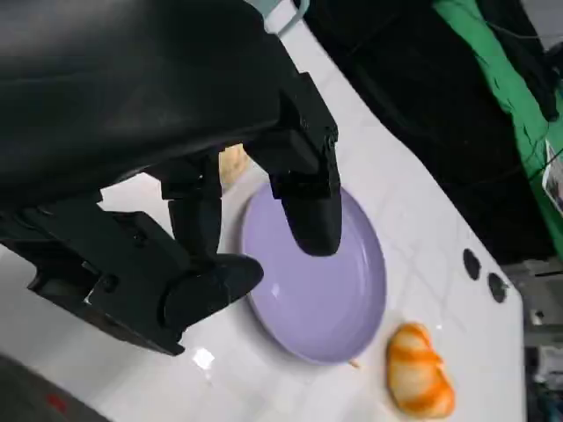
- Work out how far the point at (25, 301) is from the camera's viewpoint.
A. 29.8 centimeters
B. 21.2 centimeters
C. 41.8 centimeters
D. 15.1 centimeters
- B. 21.2 centimeters
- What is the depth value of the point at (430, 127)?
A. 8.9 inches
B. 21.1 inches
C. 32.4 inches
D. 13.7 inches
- C. 32.4 inches
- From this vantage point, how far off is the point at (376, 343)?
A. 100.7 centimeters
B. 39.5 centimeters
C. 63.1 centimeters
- B. 39.5 centimeters
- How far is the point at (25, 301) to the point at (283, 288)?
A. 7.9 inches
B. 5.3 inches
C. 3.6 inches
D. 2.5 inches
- A. 7.9 inches
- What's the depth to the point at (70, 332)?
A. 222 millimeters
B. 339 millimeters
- A. 222 millimeters
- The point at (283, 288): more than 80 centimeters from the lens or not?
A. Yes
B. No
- B. No
